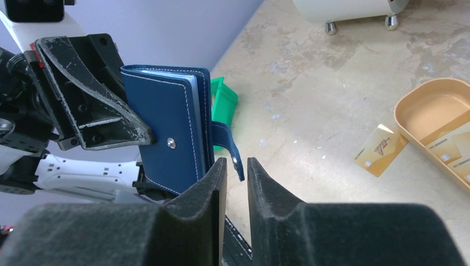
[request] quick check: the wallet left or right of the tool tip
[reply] left
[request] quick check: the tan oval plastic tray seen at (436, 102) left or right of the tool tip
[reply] right
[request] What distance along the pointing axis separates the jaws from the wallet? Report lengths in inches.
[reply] 1.8
